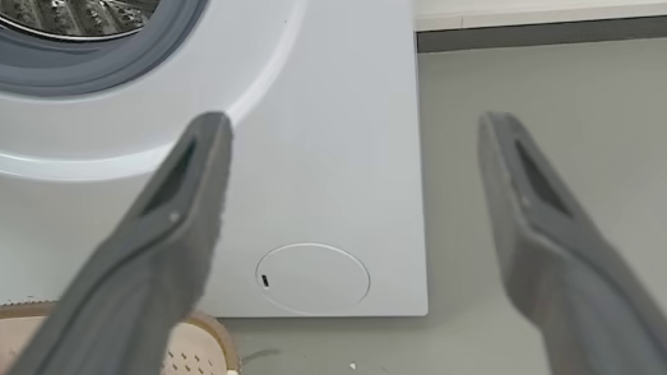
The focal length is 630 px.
Give an estimate of the distance between the big white washing machine at column 336, row 63 and the point at column 38, row 140. -> The straight-line distance between the big white washing machine at column 336, row 63 and the point at column 38, row 140 is 29.5 cm.
does the camera sit more than 3 cm from the point at column 120, row 320 -> Yep.
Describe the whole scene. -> A white front-loading washing machine stands on a grey floor, with part of its round door opening visible at the top left. A light-coloured basket with a brown rim sits in front of it at the bottom left. Two grey gripper fingers reach into the view from the lower corners.
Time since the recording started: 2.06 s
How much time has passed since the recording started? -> 2.06 seconds
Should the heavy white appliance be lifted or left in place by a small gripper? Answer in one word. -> Left
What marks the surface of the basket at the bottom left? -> It has a pattern of small holes.
